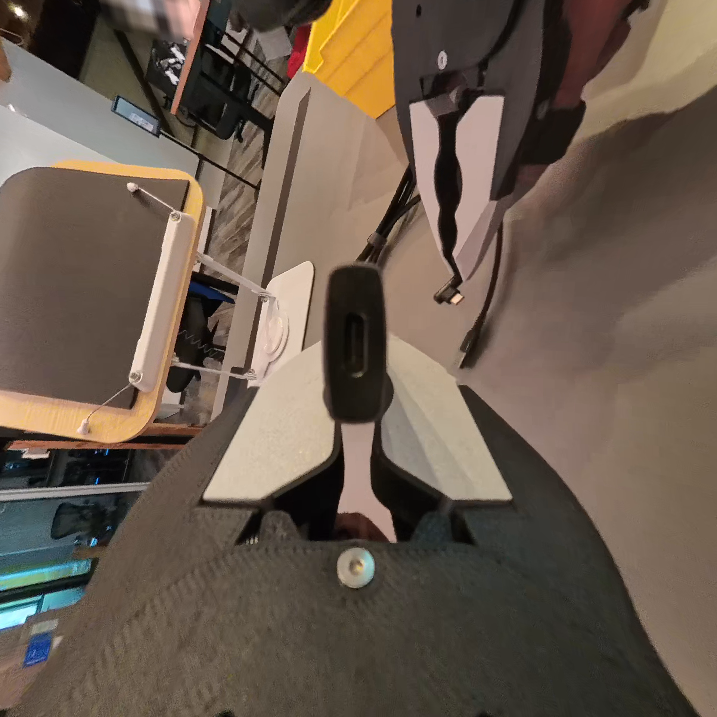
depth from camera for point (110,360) I'd estimate 34.0 centimeters.
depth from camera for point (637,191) I'd estimate 17.2 centimeters.
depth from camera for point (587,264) I'd estimate 18.4 centimeters.
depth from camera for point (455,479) I'd estimate 6.7 centimeters.
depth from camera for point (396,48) I'd estimate 15.2 centimeters.
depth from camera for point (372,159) I'd estimate 38.6 centimeters.
